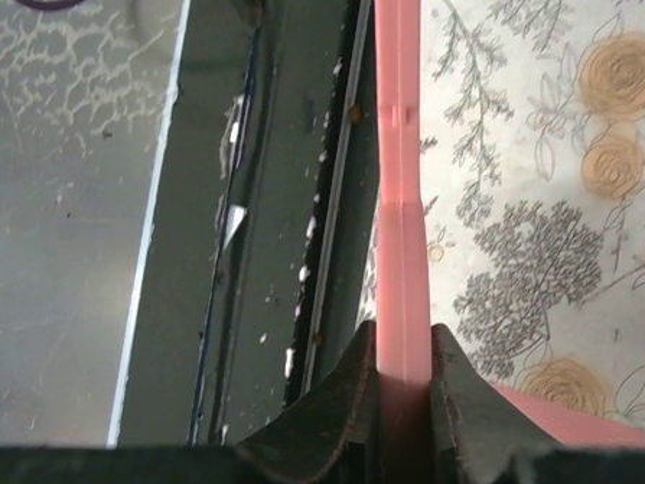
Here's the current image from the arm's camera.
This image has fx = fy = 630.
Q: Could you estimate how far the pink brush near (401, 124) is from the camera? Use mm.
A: 119 millimeters
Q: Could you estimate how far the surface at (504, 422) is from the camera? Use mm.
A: 83 millimeters
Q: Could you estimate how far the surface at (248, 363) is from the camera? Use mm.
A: 355 millimeters
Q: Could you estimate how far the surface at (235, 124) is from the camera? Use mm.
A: 381 millimeters
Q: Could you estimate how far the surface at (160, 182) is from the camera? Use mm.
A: 410 millimeters
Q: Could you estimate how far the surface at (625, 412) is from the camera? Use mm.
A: 242 millimeters
